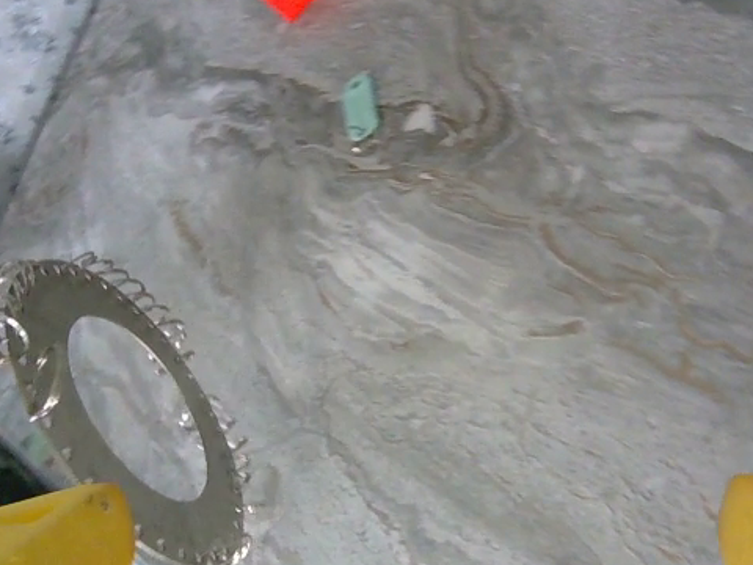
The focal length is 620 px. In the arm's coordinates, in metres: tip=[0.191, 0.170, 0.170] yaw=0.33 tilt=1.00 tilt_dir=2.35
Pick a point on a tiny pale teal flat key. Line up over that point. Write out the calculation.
Tiny pale teal flat key: at (358, 107)
Where the gripper would land: (675, 529)
Offset right in the image: about -0.137 m
Offset up in the image: about 0.237 m
Image right, in the arm's axes = (cos(yaw), sin(yaw)) = (cos(0.33), sin(0.33)) = (0.946, 0.324)
Image up, in the arm's axes = (-sin(yaw), cos(yaw)) = (-0.324, 0.946)
Move = offset right * image right + offset up * image up = -0.137 * (0.946, 0.324) + 0.237 * (-0.324, 0.946) = (-0.206, 0.180) m
New position = tip + move = (0.191, 0.170) + (-0.206, 0.180) = (-0.015, 0.350) m
Length of the move = sqrt((-0.206)^2 + 0.180^2) = 0.274 m
Lined up before moving (within 0.02 m)? 0.274 >= 0.02, so no
